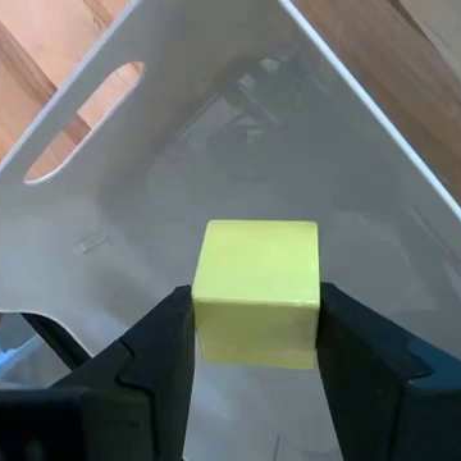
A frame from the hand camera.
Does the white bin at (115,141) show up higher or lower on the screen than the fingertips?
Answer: higher
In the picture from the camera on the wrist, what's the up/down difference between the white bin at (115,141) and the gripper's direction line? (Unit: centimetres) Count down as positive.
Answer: -2.5
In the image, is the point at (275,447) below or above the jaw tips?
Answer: below
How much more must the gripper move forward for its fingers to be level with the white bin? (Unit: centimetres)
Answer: 11.2
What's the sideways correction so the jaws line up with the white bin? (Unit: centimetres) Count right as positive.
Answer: -6.0
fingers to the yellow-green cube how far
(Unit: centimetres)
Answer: 1.3
